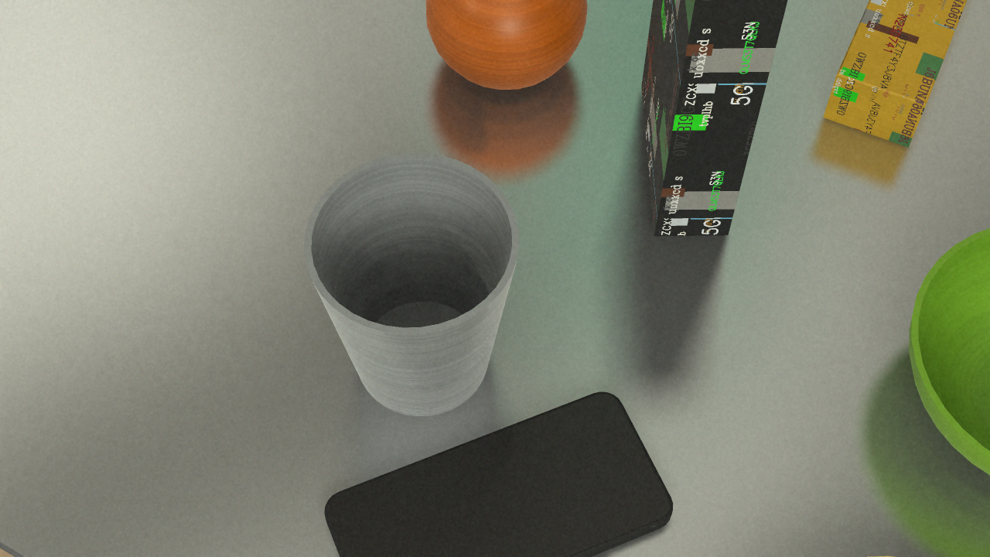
- I need the actual distance from the point at <441, 127> to the point at <957, 538>, not the on-screen one. Don't use digits.
- Three hundred twenty-seven millimetres
- I need the actual distance from the phone at <513, 493> to the point at <819, 373>, not the on-screen one. Don't use digits.
- One hundred sixty millimetres
- I need the actual distance from the point at <655, 168> to the cup at <414, 274>, not the on-screen one. Don't use digits.
- One hundred thirty-two millimetres
